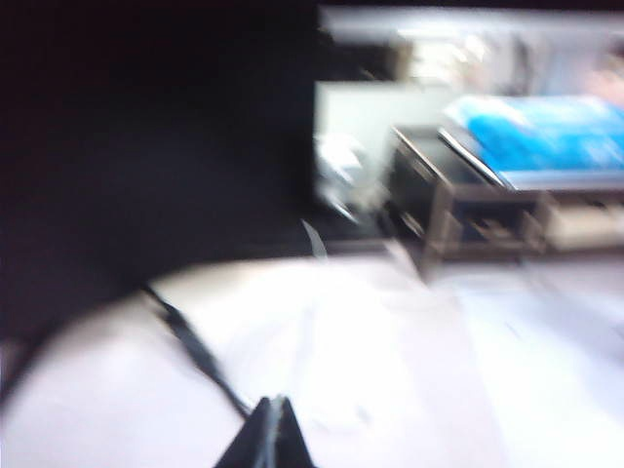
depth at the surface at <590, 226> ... 0.47 meters
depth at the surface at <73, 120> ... 0.28 meters
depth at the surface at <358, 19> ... 0.40 meters
